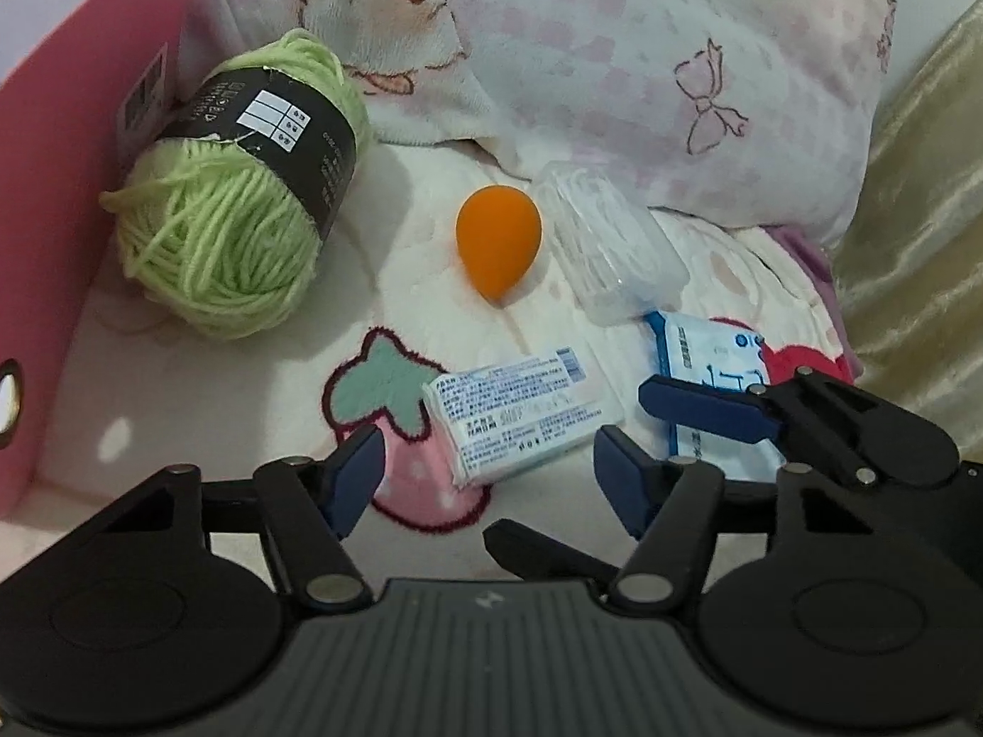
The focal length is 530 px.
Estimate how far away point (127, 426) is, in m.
0.13
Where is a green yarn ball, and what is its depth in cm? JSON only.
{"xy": [232, 229], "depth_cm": 12.4}
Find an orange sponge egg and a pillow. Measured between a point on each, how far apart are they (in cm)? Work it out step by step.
Orange sponge egg: pixel (500, 243), depth ≈ 21.1 cm
Pillow: pixel (622, 16), depth ≈ 23.6 cm
Gap across the image ≈ 14.3 cm
Depth gap = 23.6 − 21.1 = 2.5 cm
Total distance = √(gap across the image² + depth gap²) = √(14.3² + 2.5²) = 14.5 cm
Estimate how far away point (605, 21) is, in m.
0.23
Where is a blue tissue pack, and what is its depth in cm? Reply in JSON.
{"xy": [707, 357], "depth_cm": 24.4}
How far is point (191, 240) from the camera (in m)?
0.12
